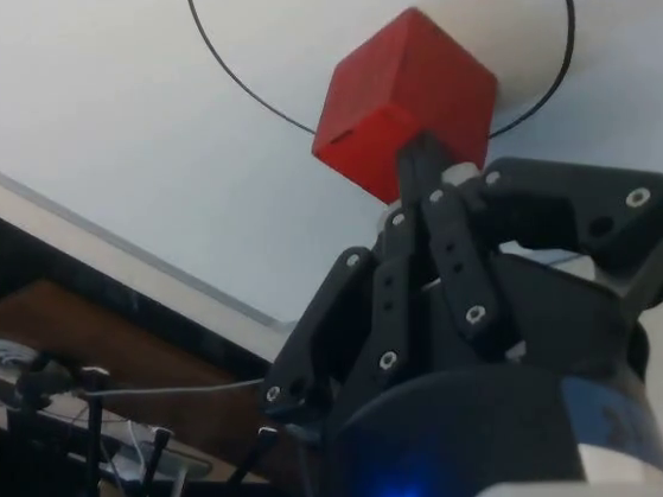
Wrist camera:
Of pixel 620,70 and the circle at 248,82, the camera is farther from the circle at 248,82.
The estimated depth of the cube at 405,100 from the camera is 26cm.
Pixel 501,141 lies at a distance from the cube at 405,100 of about 10cm.
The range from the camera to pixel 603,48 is 28cm.
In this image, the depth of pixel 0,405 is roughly 139cm.
